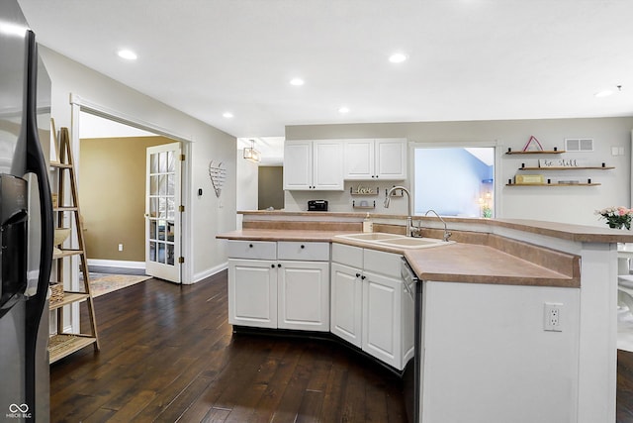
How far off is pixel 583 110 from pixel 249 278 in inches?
189

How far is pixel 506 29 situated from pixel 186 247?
14.0ft

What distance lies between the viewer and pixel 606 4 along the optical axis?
2.02m

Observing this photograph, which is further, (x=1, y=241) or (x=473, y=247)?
(x=473, y=247)

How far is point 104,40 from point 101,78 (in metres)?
0.76

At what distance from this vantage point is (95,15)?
6.97ft

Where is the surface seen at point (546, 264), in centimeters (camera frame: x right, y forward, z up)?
(98, 139, -23)

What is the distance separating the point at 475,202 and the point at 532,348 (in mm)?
5748

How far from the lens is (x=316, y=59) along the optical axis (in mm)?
2783

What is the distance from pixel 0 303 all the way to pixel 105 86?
10.3 feet

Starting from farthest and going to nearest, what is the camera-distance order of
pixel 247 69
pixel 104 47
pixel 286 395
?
pixel 247 69 → pixel 104 47 → pixel 286 395

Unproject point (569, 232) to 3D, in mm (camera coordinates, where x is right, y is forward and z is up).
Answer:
(972, 1252, -80)

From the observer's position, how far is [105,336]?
277cm

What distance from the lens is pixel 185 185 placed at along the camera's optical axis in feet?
14.9

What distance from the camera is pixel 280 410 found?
70.1 inches

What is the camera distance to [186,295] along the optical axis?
4.01 metres

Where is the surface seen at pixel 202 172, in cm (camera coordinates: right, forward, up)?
(-170, 484, 57)

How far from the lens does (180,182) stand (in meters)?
4.56

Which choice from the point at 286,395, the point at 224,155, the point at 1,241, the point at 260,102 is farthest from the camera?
the point at 224,155

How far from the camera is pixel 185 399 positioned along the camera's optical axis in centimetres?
187

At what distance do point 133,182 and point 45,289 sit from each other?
5.30 meters

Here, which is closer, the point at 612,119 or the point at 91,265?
the point at 612,119

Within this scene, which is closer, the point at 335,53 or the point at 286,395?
the point at 286,395
